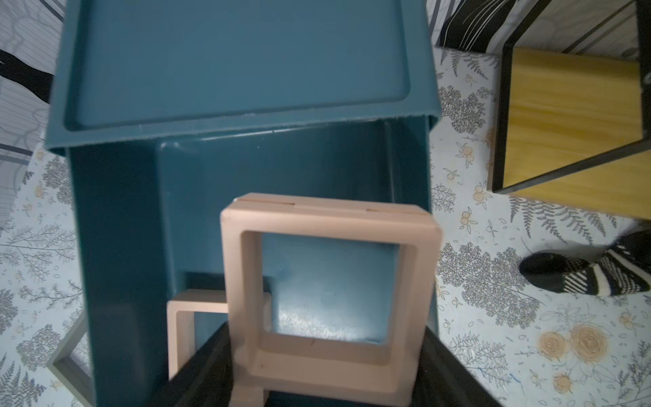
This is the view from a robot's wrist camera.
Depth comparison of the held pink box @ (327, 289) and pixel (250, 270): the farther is the held pink box @ (327, 289).
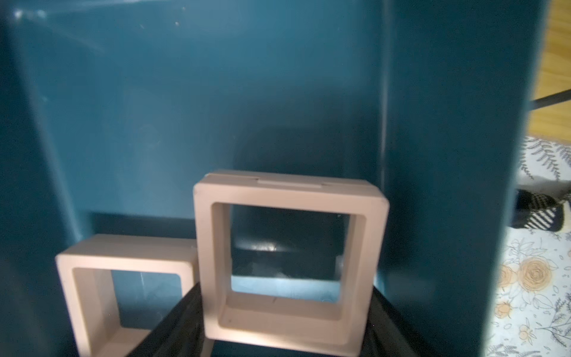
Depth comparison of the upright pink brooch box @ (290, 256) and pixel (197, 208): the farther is the upright pink brooch box @ (290, 256).
